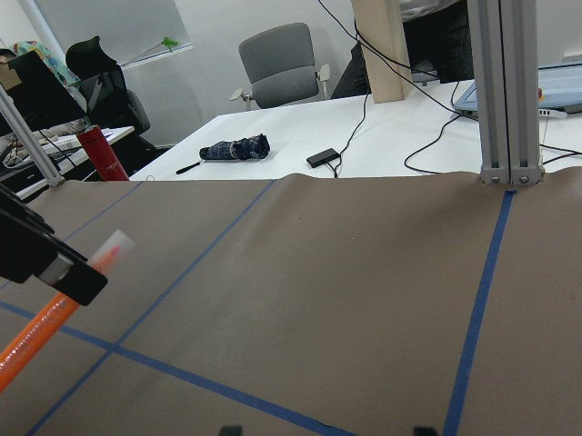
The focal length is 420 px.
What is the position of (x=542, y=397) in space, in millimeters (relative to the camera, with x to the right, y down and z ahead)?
(190, 137, 315)

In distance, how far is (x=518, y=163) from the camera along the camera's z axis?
0.517 metres

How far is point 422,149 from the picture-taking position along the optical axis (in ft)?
3.050

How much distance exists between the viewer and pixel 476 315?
39.4cm

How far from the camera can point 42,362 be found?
548mm

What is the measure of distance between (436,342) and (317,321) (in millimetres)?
126

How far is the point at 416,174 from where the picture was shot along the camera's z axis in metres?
0.851

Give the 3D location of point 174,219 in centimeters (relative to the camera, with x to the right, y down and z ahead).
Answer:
(-22.0, 0.5, 78.7)

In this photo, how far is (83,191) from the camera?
43.60 inches

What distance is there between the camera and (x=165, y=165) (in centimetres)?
140.7

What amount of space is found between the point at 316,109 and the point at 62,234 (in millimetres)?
853

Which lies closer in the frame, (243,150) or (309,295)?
(309,295)

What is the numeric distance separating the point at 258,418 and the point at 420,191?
14.82 inches

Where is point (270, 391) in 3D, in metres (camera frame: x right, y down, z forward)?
(-0.020, 0.166, 0.399)

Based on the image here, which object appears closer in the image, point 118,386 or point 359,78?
point 118,386

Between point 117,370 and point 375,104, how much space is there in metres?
1.026

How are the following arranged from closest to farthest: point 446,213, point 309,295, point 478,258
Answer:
point 478,258
point 309,295
point 446,213

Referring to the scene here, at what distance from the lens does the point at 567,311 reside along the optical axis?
367 mm

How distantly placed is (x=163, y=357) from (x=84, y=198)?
0.714 m

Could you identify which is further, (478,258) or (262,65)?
(262,65)

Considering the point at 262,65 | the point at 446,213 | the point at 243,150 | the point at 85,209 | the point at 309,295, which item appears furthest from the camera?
the point at 262,65

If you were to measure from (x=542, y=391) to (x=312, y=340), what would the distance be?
0.675 ft

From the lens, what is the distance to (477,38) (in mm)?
458
